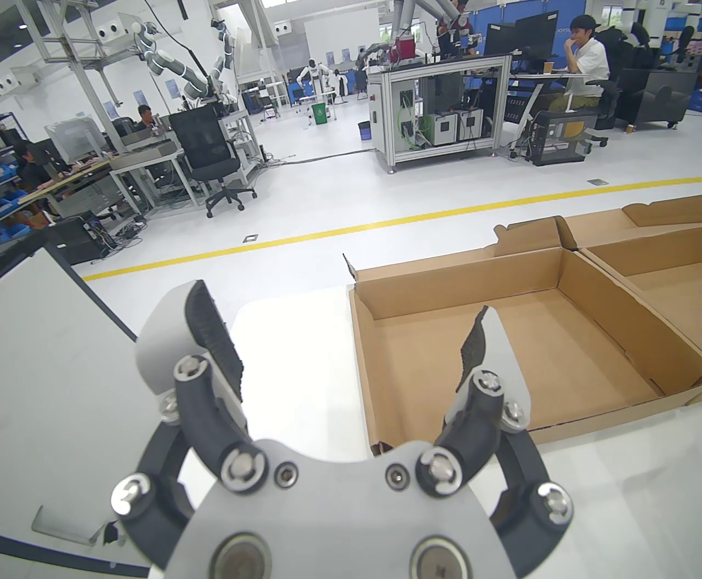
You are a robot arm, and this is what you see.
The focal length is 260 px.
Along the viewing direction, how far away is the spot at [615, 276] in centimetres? About 30cm from the camera.
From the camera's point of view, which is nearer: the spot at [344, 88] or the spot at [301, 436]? Going with the spot at [301, 436].
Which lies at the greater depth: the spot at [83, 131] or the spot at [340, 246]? The spot at [83, 131] sits farther back.
